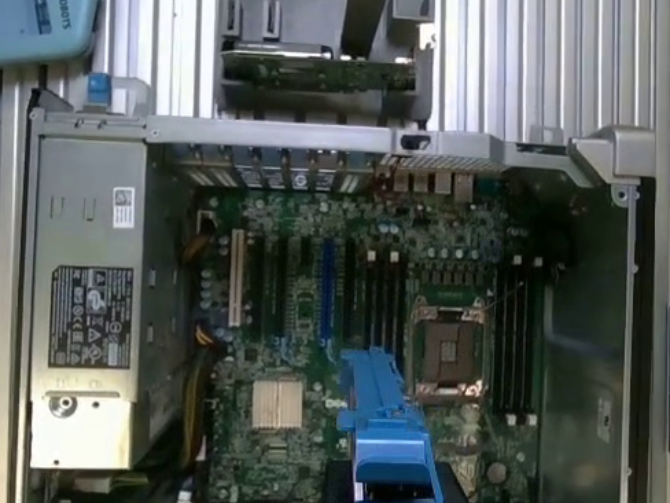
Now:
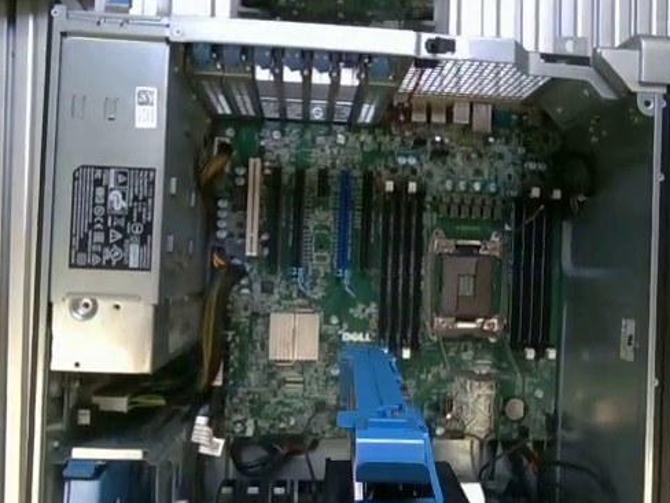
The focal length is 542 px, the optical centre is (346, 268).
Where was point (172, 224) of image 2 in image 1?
[152, 314]
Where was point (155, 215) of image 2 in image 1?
[134, 313]
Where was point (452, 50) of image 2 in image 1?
[428, 144]
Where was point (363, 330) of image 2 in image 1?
[345, 397]
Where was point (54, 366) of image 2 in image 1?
[33, 463]
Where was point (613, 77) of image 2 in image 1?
[588, 168]
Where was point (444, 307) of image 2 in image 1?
[426, 373]
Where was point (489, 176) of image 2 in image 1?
[471, 242]
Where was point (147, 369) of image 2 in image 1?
[126, 464]
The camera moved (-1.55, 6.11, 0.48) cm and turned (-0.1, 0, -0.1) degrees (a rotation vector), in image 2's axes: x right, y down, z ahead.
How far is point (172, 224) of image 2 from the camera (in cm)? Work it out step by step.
In image 1: (152, 314)
Lens distortion: small
Without the rotation = (152, 314) rotated by (0.1, 0, 0.1) degrees = (152, 313)
Disparity in y = 313 − 224 = 89 px
Pixels from centre = 313 − 268 = 45 px
Depth = (focal length × move down − pixels from centre × move ahead) / disparity = (542 × 6.11 − 45 × 0.48) / 89 = (3311.62 − 21.6) / 89 = 3290.02 / 89 = 37.0 cm
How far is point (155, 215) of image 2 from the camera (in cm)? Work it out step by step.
In image 1: (134, 313)
Lens distortion: small
Without the rotation = (134, 313) rotated by (0.1, 0, 0.1) degrees = (134, 312)
Disparity in y = 312 − 215 = 97 px
Pixels from centre = 312 − 268 = 44 px
Depth = (focal length × move down − pixels from centre × move ahead) / disparity = (542 × 6.11 − 44 × 0.48) / 97 = (3311.62 − 21.12) / 97 = 3290.5 / 97 = 33.9 cm
